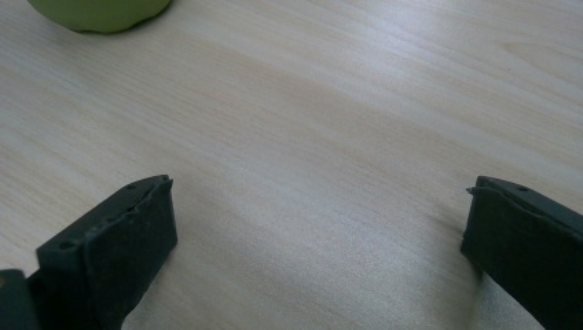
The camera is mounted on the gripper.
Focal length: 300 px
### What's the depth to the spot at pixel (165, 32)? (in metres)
0.141 m

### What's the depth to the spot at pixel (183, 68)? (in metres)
0.131 m

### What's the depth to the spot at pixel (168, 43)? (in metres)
0.138 m

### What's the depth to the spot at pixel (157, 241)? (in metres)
0.075 m

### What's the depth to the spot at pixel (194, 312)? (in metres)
0.089 m

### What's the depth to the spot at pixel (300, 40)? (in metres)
0.139 m

